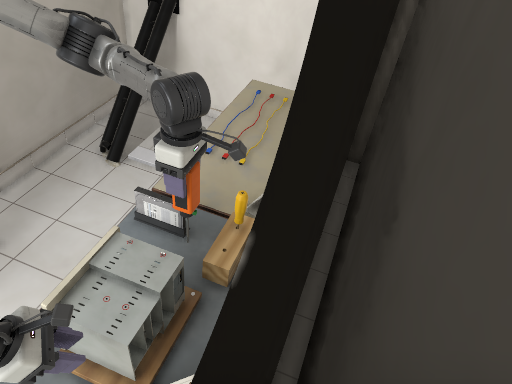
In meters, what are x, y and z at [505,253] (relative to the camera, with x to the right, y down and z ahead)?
(0.136, 0.034, 0.212)

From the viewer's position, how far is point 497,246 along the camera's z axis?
0.22 m

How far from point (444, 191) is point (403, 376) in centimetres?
17.2

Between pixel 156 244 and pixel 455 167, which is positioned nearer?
pixel 455 167

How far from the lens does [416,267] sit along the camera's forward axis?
1.250ft

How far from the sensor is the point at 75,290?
0.74 meters

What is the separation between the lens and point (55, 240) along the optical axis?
2.06m

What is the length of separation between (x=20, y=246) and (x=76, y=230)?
0.894 ft

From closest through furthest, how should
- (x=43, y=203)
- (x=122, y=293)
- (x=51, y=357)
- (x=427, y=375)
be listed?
(x=427, y=375) → (x=51, y=357) → (x=122, y=293) → (x=43, y=203)

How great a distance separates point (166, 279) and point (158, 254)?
0.07 meters

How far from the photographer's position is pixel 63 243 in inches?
80.64

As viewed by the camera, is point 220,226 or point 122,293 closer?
point 122,293

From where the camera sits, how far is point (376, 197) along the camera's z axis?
0.96 m

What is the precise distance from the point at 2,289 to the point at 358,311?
1.81 metres

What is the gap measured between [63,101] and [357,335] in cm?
254.5

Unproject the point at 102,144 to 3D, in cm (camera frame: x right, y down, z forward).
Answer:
(-101.4, -31.4, 255.6)

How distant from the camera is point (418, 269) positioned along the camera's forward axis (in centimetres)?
37.2

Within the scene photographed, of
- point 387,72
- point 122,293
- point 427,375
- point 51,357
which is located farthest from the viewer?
point 387,72

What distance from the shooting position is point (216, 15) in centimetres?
258.8

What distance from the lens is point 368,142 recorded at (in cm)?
257.0

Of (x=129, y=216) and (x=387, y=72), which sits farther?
(x=387, y=72)

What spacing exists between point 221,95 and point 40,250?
1.65 metres

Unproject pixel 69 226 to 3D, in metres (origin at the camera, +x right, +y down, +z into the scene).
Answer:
(-1.030, 0.191, 2.138)
